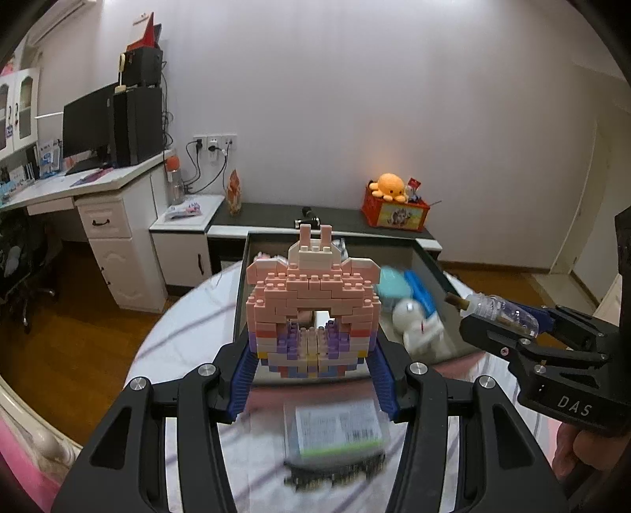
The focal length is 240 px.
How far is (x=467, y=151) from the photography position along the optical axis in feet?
3.964

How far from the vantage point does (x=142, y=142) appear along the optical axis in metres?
0.839

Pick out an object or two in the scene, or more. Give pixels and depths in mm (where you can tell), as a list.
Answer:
- labelled plastic box [337,432]: 164 mm
- pink brick model [311,311]

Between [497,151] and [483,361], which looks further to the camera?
[497,151]

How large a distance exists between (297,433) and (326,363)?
124 millimetres

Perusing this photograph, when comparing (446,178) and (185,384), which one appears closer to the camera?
(185,384)

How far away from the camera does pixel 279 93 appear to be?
1.009 metres

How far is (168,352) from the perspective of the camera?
0.231 m

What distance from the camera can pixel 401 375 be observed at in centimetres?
7.4

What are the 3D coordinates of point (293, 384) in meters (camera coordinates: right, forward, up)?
(-0.013, 0.177, -0.100)

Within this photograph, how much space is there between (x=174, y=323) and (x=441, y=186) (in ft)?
5.210

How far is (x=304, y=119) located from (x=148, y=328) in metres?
1.342

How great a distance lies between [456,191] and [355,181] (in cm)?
72.9

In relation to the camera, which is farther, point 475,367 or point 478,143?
point 478,143

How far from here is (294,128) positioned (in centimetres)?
112.5

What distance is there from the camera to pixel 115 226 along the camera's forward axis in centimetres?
77.6

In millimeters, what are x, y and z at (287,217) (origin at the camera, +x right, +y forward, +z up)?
(-112, 1227, 216)

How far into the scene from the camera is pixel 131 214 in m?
0.803
